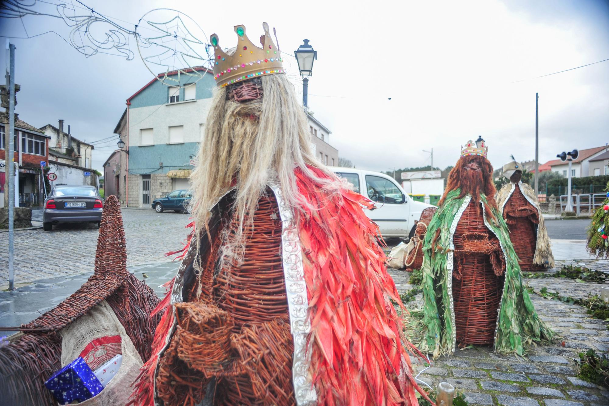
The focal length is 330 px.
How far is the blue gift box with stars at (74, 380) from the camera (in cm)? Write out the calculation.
Opposite edges: (54, 398), (91, 371)
True span ≈ 21.1 cm
Span in the image = √((91 − 54)² + (398 − 371)²) = 46 px
Depth = focal length × true span ÷ span in the image = 330 × 21.1 ÷ 46 = 151.4 cm
